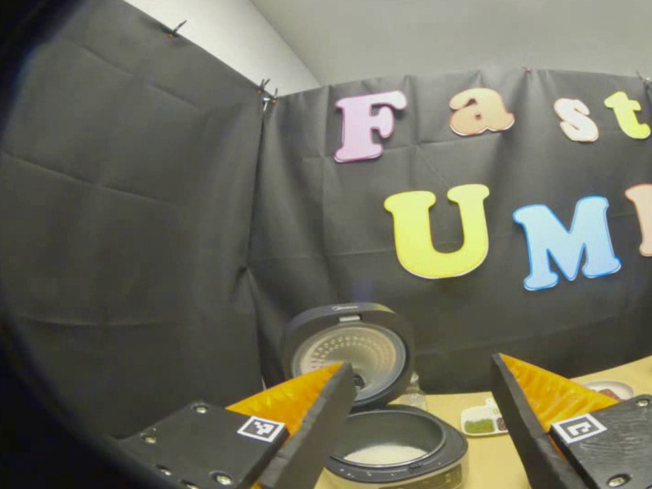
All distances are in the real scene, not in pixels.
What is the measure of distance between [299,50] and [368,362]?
370.2cm

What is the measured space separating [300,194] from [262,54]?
2282 millimetres

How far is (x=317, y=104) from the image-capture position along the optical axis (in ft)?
4.153

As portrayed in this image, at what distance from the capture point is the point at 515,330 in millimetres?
756

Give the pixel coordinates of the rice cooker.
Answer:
(392, 458)

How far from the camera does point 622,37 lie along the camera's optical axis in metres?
0.850

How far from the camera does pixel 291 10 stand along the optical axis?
7.069 feet

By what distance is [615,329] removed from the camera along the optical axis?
0.578 meters

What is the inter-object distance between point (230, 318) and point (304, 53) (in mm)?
3408

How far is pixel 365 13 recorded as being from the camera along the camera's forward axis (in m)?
2.051

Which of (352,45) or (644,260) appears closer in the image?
(644,260)

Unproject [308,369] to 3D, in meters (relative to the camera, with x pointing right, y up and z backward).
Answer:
(-0.050, -0.262, -0.503)

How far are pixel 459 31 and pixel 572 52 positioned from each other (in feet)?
4.127

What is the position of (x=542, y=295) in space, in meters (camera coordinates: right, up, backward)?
(0.673, -0.214, -0.734)

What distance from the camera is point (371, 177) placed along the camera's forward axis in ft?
3.544

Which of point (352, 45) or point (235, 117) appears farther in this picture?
point (352, 45)

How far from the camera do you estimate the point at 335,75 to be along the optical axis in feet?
10.349

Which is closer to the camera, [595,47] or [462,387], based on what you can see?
[462,387]
